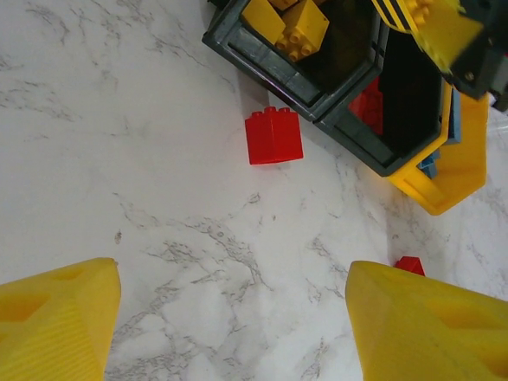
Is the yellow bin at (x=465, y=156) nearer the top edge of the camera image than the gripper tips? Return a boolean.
True.

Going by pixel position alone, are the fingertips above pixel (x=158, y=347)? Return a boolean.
True.

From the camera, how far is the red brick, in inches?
Somewhere near 10.3 inches.

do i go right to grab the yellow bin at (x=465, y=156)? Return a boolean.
true

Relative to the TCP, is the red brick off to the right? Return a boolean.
true

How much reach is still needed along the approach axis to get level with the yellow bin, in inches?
12.1 inches or so.

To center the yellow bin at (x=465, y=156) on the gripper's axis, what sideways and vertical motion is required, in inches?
You'd move 11.2 inches to the right and 4.5 inches down.

